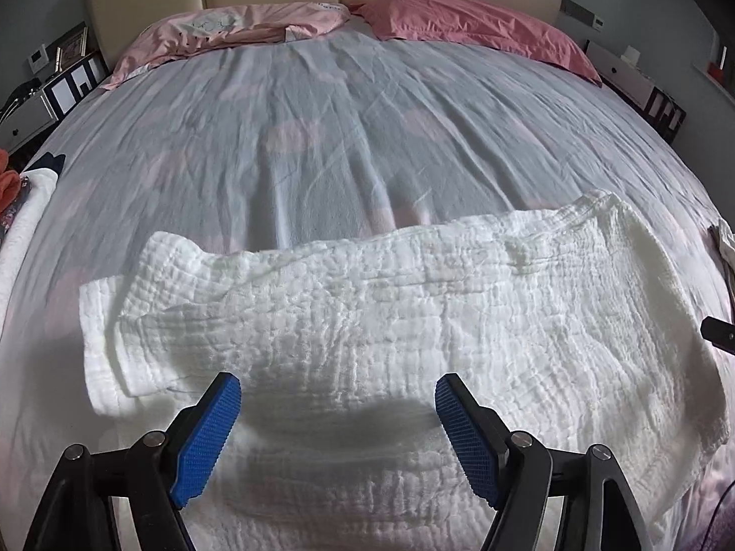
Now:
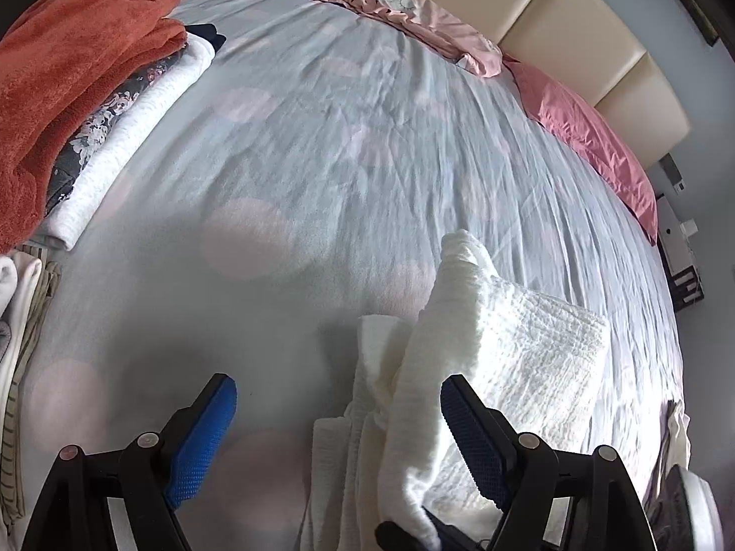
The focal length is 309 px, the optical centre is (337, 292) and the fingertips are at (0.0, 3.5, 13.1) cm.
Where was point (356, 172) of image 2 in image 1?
[148, 197]
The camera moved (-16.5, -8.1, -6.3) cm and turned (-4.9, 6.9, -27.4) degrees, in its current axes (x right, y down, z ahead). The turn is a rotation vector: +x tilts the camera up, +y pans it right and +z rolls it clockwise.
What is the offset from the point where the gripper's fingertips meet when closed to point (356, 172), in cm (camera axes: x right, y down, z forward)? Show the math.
Match in image 1: (148, 197)
Lens distortion: too large to triangulate
Depth ≈ 28.4 cm
Right of the camera ≈ 1.8 cm
Down from the camera ≈ -11.7 cm
From the fingertips = (right, down, depth) − fingertips = (1.8, -11.7, 28.4) − (0.0, 3.5, 13.1) = (1.8, -15.2, 15.3) cm
Between the fingers? no
